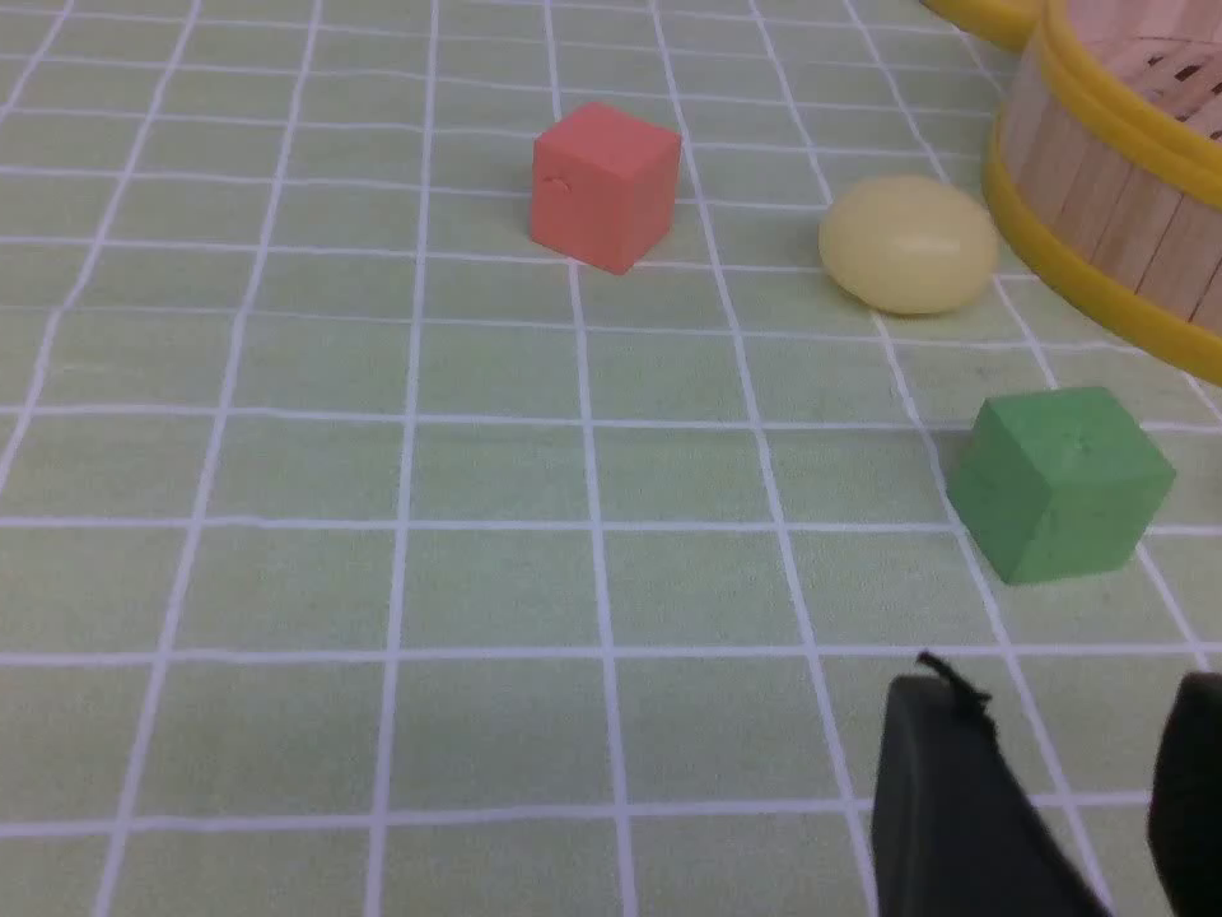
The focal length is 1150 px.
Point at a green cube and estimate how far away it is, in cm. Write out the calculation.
Position in the image: (1063, 475)
Endpoints: (950, 499), (1172, 467)
Size in pixels = sqrt((1172 - 950)^2 + (499 - 467)^2) = 224 px
True size: about 5.3 cm
Distance from the camera = focal length * true size / size in pixels = 1150 * 5.3 / 224 = 27.2 cm
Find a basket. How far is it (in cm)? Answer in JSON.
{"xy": [1204, 182], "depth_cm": 33.4}
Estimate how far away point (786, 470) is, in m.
0.310
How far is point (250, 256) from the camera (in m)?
0.353
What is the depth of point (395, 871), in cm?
21.9
